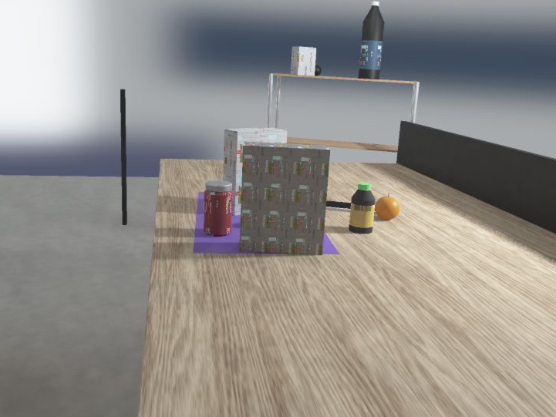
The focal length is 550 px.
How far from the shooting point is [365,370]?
0.69 metres

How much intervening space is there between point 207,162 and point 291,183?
1058 mm

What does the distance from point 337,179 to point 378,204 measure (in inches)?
20.20

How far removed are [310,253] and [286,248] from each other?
49 mm

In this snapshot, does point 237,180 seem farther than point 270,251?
Yes

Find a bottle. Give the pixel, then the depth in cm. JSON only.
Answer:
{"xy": [362, 210], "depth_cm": 124.9}

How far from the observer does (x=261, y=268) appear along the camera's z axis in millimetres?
1013

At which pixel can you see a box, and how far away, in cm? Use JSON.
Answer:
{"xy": [284, 197], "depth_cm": 107.2}

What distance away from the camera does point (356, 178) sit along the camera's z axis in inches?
75.44

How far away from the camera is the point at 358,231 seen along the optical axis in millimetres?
1262

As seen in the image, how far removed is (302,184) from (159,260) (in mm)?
308

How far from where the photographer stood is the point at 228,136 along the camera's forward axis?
1339 mm

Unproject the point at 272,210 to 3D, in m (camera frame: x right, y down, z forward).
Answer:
(-0.011, 0.004, 1.078)

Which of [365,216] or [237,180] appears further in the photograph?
[237,180]

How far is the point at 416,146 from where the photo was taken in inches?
82.94

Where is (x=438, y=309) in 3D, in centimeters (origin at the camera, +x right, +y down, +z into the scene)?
(25.6, 16.1, 87.7)

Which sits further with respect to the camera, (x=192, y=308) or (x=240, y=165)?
(x=240, y=165)

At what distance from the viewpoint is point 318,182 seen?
1.07m

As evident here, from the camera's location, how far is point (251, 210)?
1.08 m

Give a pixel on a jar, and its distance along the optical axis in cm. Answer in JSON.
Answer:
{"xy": [217, 208], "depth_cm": 116.4}
